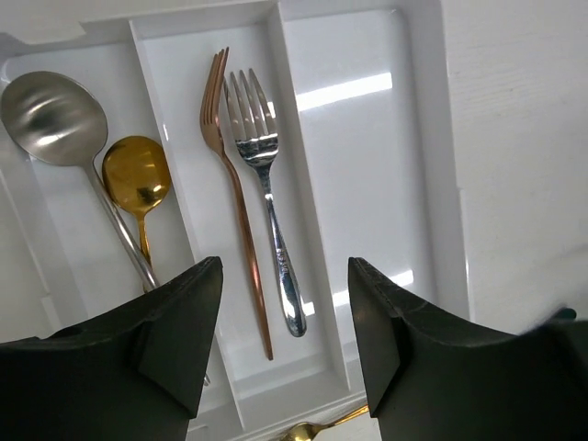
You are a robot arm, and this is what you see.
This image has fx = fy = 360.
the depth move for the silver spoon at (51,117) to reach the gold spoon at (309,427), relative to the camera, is farther
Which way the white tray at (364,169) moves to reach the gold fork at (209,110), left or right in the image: left.
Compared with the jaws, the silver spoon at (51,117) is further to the left in the image.
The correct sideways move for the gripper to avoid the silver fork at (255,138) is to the right.
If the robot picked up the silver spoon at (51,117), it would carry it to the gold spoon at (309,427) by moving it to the right in the frame.
